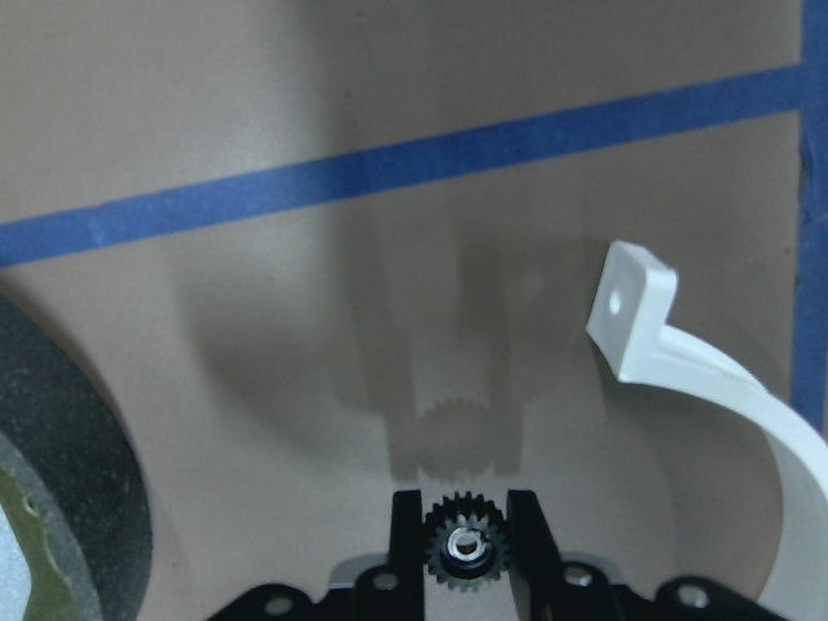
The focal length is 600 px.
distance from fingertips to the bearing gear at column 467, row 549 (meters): 0.013
